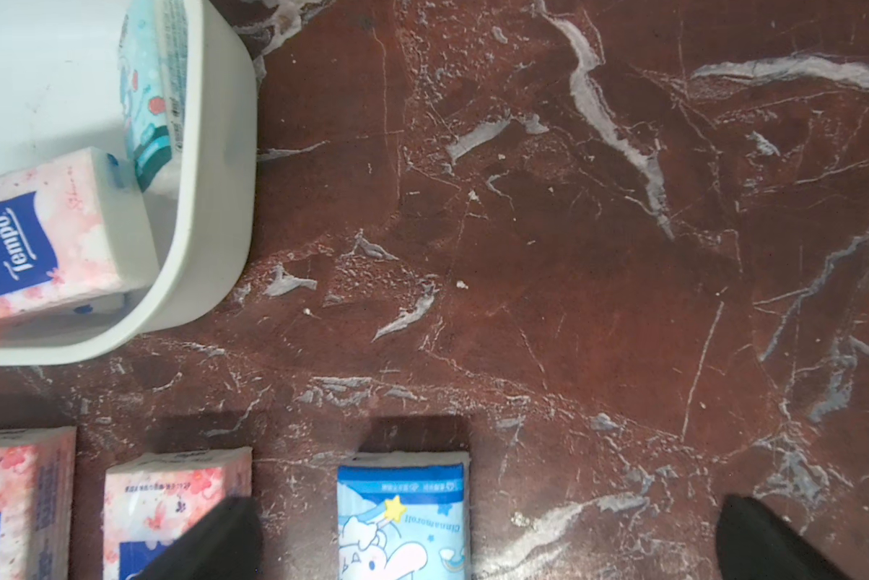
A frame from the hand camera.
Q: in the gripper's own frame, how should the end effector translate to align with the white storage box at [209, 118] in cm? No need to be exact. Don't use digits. eleven centimetres left, four centimetres up
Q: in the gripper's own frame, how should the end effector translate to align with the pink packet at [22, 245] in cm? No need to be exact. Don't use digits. eighteen centimetres left, zero centimetres up
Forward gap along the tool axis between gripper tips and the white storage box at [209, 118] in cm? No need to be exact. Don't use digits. twelve centimetres
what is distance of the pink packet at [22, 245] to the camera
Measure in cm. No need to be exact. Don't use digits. eighteen centimetres
